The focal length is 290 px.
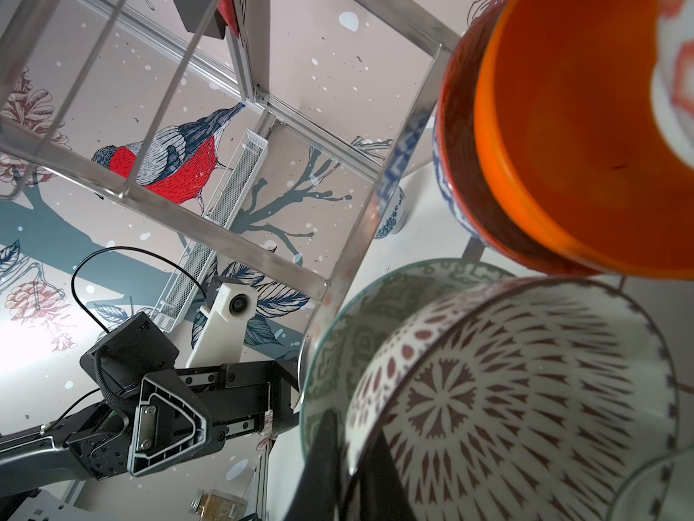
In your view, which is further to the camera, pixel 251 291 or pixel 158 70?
pixel 158 70

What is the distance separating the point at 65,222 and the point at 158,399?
701mm

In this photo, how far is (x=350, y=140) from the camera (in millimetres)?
741

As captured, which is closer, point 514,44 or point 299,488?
point 299,488

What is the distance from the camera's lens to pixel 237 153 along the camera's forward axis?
0.74 m

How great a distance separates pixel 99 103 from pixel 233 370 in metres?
0.75

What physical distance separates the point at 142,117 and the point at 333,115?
0.46 m

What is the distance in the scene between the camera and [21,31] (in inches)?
5.04

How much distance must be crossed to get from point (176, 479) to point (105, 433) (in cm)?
57.4

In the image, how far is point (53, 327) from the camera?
0.68 m

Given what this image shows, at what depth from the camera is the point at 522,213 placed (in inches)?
3.93

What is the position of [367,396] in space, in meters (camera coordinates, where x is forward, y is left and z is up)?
(0.075, -0.005, -0.032)

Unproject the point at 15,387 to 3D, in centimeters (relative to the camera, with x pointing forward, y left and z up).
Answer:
(66.7, 74.6, -26.8)

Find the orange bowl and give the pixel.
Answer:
(587, 159)

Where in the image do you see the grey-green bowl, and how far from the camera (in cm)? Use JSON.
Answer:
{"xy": [331, 343], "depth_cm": 11.2}

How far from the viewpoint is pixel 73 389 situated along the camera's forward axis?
69.2 centimetres

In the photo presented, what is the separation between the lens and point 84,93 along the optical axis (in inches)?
26.45

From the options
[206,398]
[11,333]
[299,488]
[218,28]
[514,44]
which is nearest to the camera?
[299,488]

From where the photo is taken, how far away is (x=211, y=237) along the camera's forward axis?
0.15 meters
